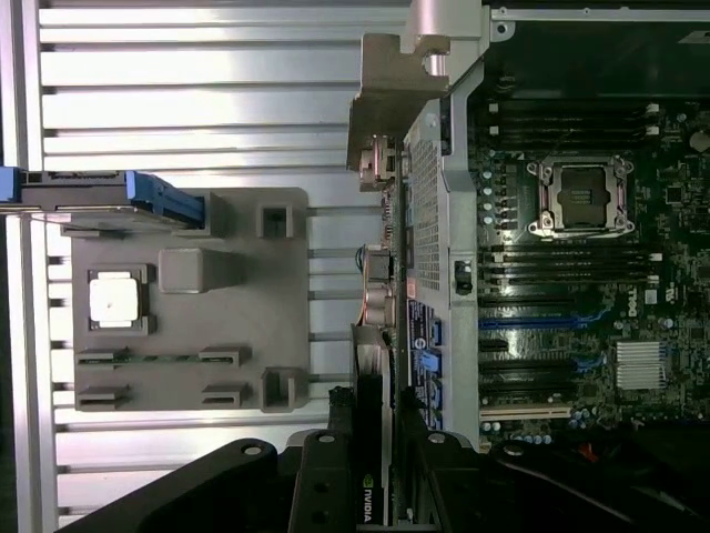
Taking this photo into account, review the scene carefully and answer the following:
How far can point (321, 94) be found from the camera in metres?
0.412

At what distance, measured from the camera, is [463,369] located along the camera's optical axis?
0.254 metres

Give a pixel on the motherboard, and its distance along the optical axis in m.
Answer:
(577, 289), 0.407 m

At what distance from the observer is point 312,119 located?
0.413 metres

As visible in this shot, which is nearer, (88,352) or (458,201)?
(458,201)

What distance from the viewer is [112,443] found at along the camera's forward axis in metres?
0.415

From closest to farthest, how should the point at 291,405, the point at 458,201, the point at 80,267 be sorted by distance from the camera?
1. the point at 458,201
2. the point at 291,405
3. the point at 80,267

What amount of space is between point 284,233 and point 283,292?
59 millimetres

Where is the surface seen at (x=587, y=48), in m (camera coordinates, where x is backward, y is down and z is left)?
(-0.294, -0.152, -0.159)

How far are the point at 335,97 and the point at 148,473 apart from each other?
15.82 inches

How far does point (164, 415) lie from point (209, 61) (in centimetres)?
33.9

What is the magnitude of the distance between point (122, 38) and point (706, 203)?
1.891 feet

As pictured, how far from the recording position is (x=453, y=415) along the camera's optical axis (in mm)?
254

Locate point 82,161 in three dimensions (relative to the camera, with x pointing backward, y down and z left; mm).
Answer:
(-410, -104, 257)

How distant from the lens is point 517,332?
407mm

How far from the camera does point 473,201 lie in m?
0.252

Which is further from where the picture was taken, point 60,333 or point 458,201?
point 60,333

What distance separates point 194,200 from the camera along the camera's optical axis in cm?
35.4
